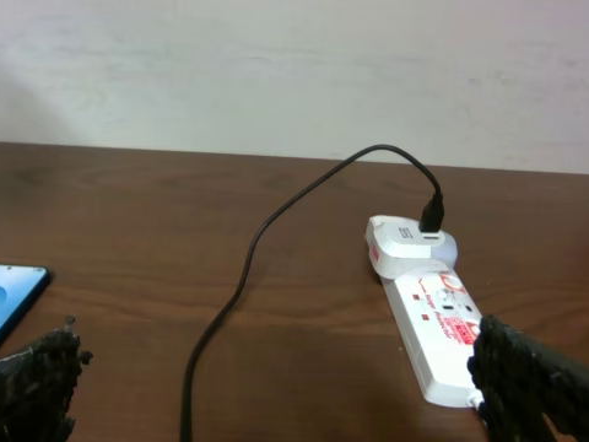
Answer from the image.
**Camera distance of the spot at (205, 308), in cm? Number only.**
33

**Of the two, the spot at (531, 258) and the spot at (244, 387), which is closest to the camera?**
spot at (244, 387)

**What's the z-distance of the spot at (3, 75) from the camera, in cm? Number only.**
53

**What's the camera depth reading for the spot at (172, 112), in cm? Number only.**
57

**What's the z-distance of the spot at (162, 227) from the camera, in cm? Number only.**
42

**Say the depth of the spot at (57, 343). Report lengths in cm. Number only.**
9

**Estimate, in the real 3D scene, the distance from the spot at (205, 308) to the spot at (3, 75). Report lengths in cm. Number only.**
49

